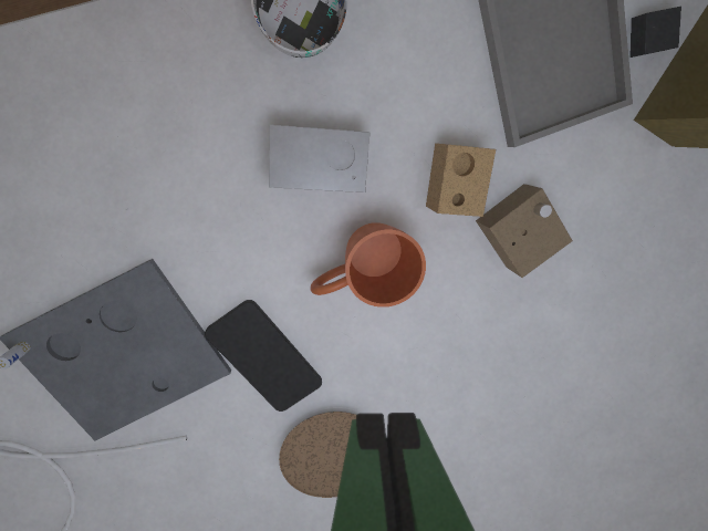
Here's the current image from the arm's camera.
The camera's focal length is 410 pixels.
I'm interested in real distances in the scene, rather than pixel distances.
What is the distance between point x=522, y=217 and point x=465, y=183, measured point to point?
8.0 centimeters.
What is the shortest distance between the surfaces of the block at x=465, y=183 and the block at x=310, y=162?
7.8 centimeters.
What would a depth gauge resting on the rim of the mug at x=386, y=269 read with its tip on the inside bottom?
6.2 centimeters.
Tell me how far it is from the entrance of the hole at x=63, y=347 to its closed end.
0.7 centimeters.
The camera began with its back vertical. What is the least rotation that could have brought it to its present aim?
70 deg.
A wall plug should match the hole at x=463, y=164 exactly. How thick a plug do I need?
2.3 centimeters.
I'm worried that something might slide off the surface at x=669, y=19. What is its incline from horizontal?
0 deg.
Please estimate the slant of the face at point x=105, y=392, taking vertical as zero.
90 deg.
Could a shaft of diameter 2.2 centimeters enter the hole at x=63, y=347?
Yep.
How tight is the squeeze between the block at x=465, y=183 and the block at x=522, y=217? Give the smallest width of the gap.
1.7 centimeters.
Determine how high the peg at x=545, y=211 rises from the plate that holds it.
1.2 centimeters.
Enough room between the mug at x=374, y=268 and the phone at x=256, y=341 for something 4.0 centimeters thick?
Yep.
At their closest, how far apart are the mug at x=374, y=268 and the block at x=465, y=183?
3.8 centimeters.
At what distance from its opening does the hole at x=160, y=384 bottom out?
0.5 centimeters.
